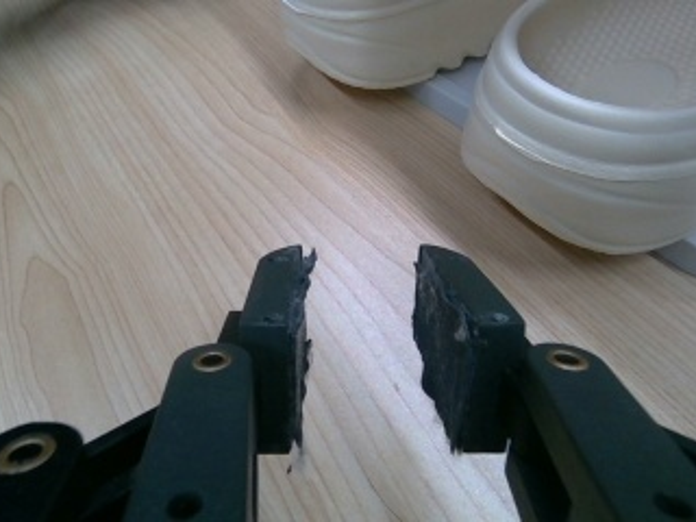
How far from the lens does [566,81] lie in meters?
0.167

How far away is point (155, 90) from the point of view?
0.859ft

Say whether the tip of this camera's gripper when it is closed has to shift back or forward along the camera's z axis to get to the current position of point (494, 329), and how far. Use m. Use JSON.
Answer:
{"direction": "back", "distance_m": 0.036}

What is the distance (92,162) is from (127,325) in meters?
0.103

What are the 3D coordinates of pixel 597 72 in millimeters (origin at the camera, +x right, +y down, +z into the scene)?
(86, -65, 168)

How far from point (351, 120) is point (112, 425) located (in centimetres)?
16.7

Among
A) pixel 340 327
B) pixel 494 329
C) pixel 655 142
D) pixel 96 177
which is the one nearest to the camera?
pixel 494 329

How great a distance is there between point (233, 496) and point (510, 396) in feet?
0.161

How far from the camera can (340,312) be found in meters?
0.174

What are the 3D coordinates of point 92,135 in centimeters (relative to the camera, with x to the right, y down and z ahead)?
(-13.7, -6.7, 24.5)

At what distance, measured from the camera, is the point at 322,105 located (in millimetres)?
239

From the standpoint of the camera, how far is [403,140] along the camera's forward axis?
219mm

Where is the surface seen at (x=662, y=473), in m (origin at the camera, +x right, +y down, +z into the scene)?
(0.035, 0.023, 0.054)

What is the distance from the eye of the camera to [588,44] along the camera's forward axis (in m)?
0.170

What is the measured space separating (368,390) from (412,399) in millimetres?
14

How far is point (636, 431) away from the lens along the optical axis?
0.196ft

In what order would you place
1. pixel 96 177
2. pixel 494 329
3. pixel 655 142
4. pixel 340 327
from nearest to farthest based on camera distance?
pixel 494 329 → pixel 655 142 → pixel 340 327 → pixel 96 177

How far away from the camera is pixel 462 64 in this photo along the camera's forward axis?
228 millimetres

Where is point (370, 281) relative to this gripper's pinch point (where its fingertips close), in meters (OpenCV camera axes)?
(0.006, -0.001, 0.067)

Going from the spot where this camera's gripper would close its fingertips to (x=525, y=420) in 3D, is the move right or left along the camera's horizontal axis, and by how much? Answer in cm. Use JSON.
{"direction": "right", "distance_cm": 2.5}

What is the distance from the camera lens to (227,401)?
0.063 meters

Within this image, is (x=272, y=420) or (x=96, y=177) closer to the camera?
(x=272, y=420)

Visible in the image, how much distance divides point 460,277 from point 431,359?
0.018 meters

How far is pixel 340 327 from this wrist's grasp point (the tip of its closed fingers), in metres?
0.060

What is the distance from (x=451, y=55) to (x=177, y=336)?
0.170m

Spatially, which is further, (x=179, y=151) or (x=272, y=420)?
(x=179, y=151)

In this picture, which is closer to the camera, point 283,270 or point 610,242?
point 283,270
